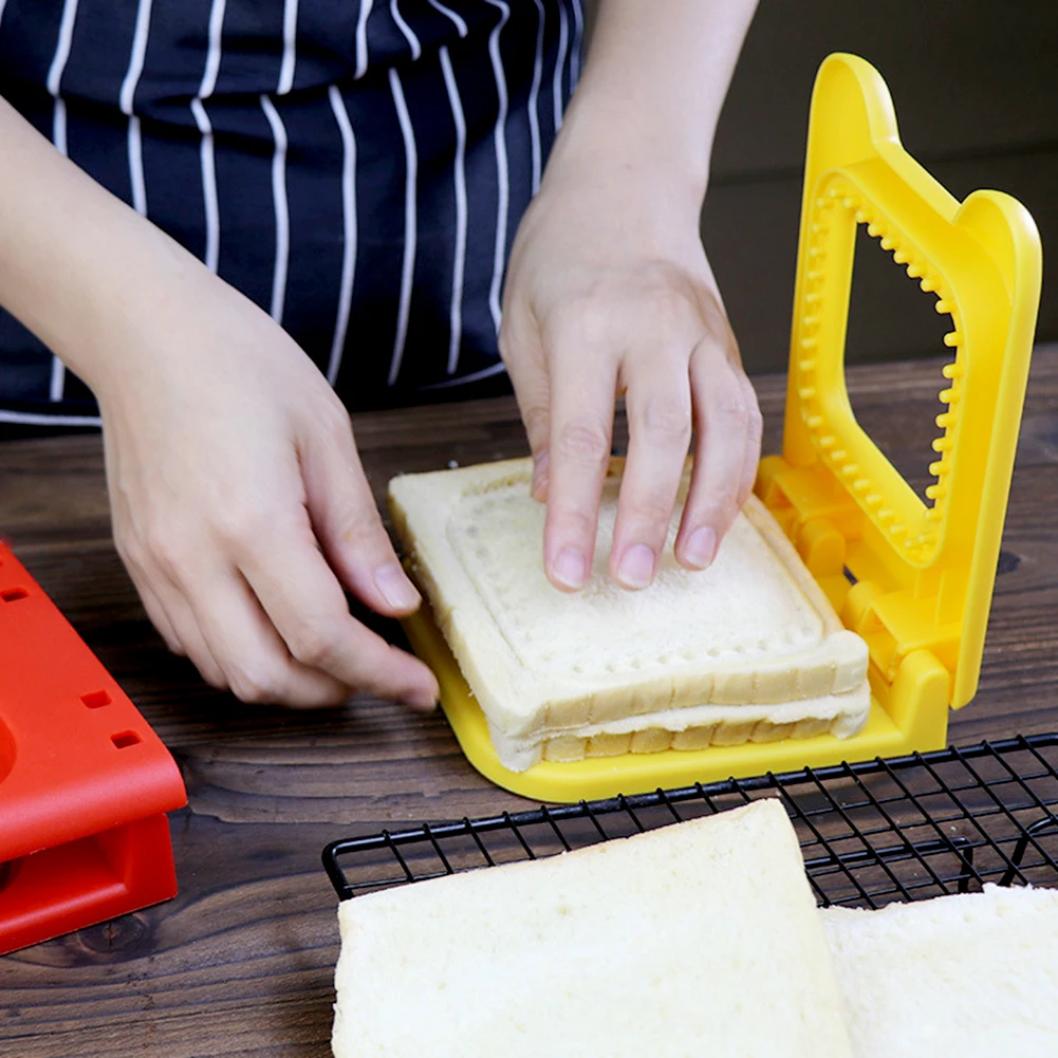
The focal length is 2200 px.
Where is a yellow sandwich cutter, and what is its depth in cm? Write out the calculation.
Pixel: (845, 471)
Endpoints: (744, 774), (977, 191)
Span in pixels = sqrt((977 - 744)^2 + (774 - 191)^2) = 628 px
True span: about 17.0 cm
Depth = focal length * true span / span in pixels = 2200 * 17.0 / 628 = 59.6 cm
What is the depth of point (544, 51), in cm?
78.1
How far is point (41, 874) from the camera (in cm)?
54.0
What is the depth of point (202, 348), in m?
0.580
